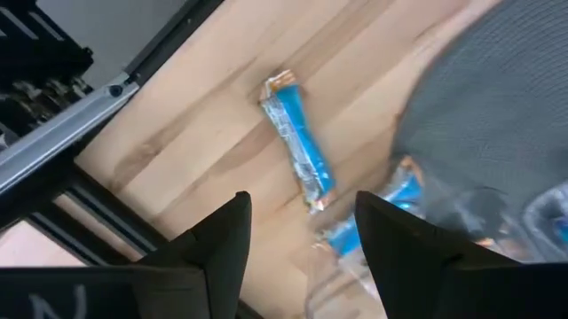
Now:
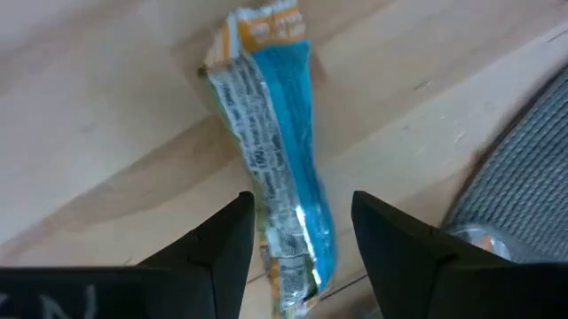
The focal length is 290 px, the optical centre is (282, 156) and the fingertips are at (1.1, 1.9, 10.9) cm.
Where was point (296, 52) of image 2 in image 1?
[291, 89]
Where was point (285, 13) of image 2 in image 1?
[285, 75]
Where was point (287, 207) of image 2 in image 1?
[300, 153]
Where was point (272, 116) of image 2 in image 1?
[286, 114]
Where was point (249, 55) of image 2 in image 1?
[274, 93]
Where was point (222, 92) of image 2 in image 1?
[266, 109]
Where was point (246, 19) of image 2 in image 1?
[271, 81]
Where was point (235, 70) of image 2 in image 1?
[270, 100]
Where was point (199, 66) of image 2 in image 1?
[257, 101]
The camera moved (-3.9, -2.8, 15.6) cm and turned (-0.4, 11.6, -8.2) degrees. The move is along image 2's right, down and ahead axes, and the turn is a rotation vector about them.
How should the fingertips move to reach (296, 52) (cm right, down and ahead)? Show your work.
Match in image 1: (291, 89)
Lens distortion: small
With the camera's turn undone = (291, 89) rotated by (0.4, -11.6, 8.2) degrees = (242, 84)
Shift in x = 242 - 296 = -54 px
Pixels from centre = 242 - 282 = -40 px
Depth = (focal length * move right - pixels from centre * move ahead) / shift = (290 * (-3.9) - (-40) * 15.6) / (-54) = (-1131 - (-624)) / (-54) = -507 / (-54) = 9.4 cm
Right of the camera = (x - centre x) * depth / focal length = (296 - 282) * 9.4 / 290 = 0.5 cm
Down from the camera = (y - centre y) * depth / focal length = (52 - 156) * 9.4 / 290 = -3.4 cm
From the fingertips = (right, down, depth) - fingertips = (0.5, -3.4, 9.4) - (1.1, 1.9, 10.9) = (-0.6, -5.3, -1.5) cm
Is that point where the fingertips would close? no
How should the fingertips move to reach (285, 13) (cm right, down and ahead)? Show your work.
Match in image 1: (285, 75)
Lens distortion: small
With the camera's turn undone = (285, 75) rotated by (0.4, -11.6, 8.2) degrees = (238, 69)
Shift in y = 69 - 13 = 56 px
Pixels from centre = 69 - 156 = -87 px
Depth = (focal length * move down - pixels from centre * move ahead) / shift = (290 * (-2.8) - (-87) * 15.6) / 56 = (-812 - (-1357.2)) / 56 = 545.2 / 56 = 9.7 cm
Right of the camera = (x - centre x) * depth / focal length = (285 - 282) * 9.7 / 290 = 0.1 cm
Down from the camera = (y - centre y) * depth / focal length = (13 - 156) * 9.7 / 290 = -4.8 cm
From the fingertips = (right, down, depth) - fingertips = (0.1, -4.8, 9.7) - (1.1, 1.9, 10.9) = (-1.0, -6.7, -1.2) cm
Is that point where the fingertips would close? no
